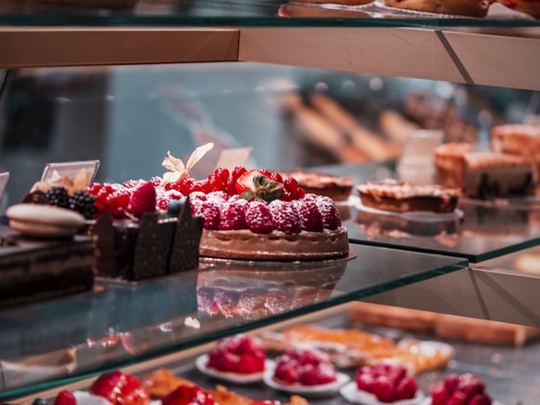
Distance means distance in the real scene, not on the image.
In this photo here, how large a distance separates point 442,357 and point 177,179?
2.83 metres

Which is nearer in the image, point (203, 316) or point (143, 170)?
point (203, 316)

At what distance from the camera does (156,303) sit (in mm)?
1998

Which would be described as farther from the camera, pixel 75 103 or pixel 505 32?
pixel 75 103

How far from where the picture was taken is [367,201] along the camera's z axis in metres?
3.96

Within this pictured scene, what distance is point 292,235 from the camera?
2.54 metres

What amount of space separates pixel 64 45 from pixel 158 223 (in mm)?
559

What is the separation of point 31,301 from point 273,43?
1.43m

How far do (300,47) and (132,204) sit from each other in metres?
1.04

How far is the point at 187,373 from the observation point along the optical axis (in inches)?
185

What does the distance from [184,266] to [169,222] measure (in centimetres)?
14

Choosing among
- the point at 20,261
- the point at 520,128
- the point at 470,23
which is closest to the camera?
the point at 20,261

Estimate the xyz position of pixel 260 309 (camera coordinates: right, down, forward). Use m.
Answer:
(-0.01, 0.16, 2.09)

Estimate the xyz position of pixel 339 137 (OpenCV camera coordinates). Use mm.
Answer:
(417, -387, 8454)

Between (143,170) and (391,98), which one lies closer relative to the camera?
(143,170)

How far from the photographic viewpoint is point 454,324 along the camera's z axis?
5.81 m

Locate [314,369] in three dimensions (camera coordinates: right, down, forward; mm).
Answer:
(149, 562, 4763)

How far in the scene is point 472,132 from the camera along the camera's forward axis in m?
8.49

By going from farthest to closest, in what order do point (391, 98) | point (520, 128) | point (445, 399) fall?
point (391, 98) → point (520, 128) → point (445, 399)

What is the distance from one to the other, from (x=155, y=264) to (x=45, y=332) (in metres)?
0.43

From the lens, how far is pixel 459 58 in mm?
2919

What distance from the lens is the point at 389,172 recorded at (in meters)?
4.88

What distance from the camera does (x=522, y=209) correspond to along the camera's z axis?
427 centimetres
